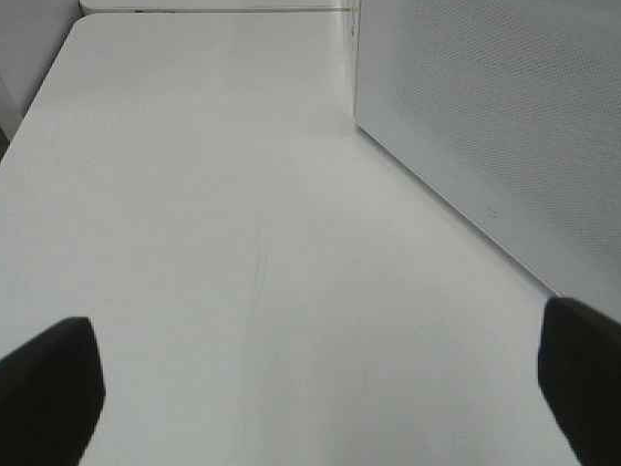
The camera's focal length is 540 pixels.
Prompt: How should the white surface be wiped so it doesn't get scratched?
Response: Gently, with a soft cloth

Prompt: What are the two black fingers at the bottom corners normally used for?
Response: Gripping and holding objects

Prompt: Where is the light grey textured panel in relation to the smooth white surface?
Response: The panel stands along the right side of the white surface.

Prompt: what is distance between the upright white dotted panel located at <525, 116> and the point at <386, 180>
Report lengths in centimetres.
Response: 16.4

